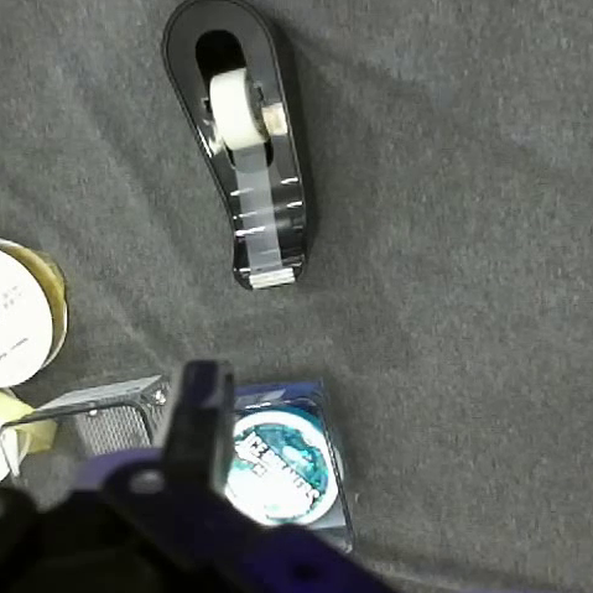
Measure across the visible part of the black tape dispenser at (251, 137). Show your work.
Real size ≈ 5.7 cm
Endpoints: (202, 153), (295, 123)
Size in the image = √((295 − 202)² + (153 − 123)²) = 98 px
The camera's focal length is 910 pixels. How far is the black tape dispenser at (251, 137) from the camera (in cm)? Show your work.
Distance = focal length × real size ÷ size in the image = 910 × 5.7 ÷ 98 = 52.9 cm
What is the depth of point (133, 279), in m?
0.596
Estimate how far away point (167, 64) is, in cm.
51.8
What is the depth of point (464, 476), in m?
0.583
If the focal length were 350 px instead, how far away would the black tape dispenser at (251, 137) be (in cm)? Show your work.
Distance = focal length × real size ÷ size in the image = 350 × 5.7 ÷ 98 = 20.4 cm
